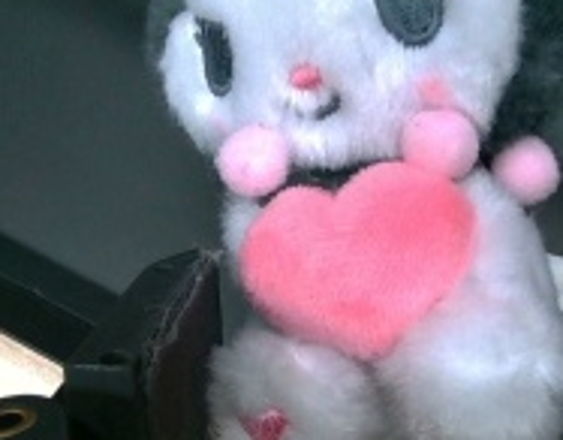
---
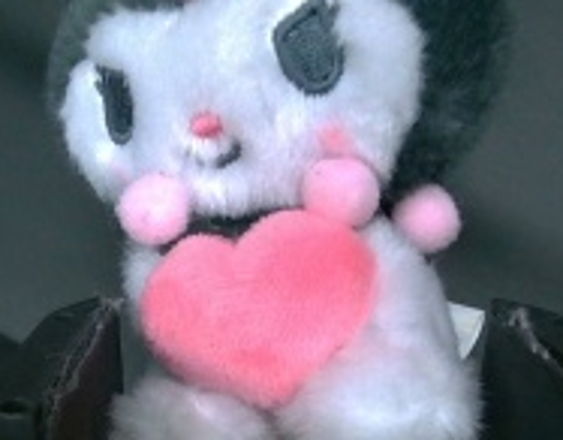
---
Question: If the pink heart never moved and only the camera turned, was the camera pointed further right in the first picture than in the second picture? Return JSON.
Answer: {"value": "no"}

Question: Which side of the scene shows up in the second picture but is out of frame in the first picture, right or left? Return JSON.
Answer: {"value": "right"}

